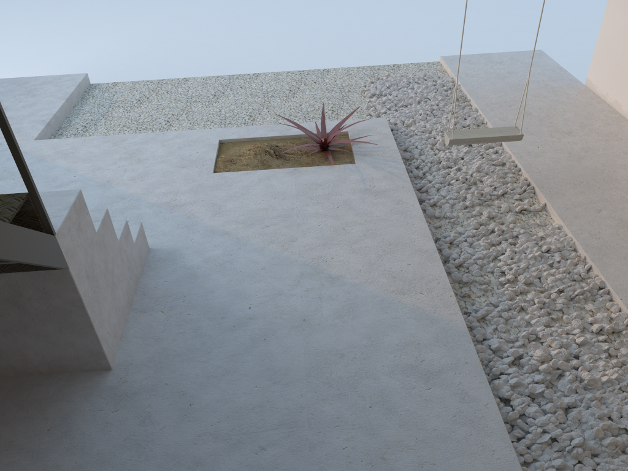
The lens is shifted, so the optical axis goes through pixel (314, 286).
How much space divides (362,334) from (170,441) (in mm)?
968

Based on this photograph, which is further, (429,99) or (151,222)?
(429,99)

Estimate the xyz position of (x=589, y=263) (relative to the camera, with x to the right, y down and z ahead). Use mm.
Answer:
(1526, -129, 2997)

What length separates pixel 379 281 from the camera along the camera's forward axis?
2.83 metres

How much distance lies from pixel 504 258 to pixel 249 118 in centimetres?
277

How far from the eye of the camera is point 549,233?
10.8 feet

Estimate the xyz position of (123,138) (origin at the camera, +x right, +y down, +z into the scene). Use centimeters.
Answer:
(-153, -119, 435)

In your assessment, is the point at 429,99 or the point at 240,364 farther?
the point at 429,99

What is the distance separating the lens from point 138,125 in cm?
483

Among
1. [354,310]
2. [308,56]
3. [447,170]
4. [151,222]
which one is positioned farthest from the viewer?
[308,56]

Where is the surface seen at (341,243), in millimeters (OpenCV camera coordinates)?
(157, -246, 3107)

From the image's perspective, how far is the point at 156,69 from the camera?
26.2ft

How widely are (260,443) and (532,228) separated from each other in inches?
86.5

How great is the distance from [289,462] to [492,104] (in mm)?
3838

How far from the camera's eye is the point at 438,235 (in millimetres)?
3317

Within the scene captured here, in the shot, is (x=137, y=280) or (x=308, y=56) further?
(x=308, y=56)

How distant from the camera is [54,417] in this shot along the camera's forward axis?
225 centimetres

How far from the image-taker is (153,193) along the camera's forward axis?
365 centimetres

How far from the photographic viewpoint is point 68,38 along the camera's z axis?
373 inches

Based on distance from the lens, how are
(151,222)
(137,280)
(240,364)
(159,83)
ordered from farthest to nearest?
(159,83) > (151,222) > (137,280) > (240,364)

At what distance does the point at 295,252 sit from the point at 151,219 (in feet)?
3.31

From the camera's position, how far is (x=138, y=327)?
265cm

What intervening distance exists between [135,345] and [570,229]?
2537 millimetres
